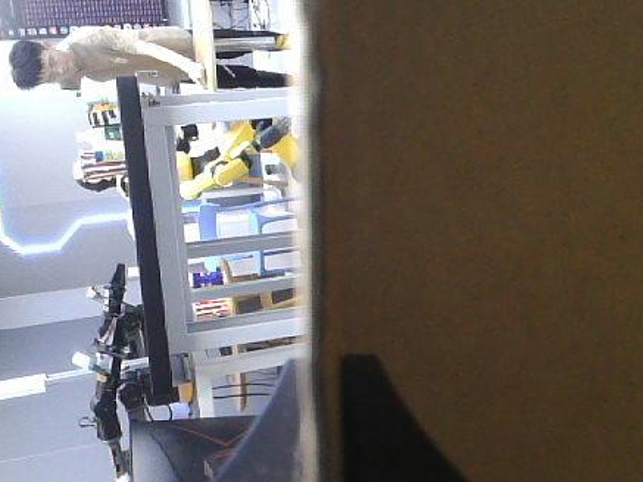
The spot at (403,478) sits 0.08 metres from the camera.
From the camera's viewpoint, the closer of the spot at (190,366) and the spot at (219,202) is the spot at (190,366).
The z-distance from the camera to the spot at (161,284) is 1.51 metres.
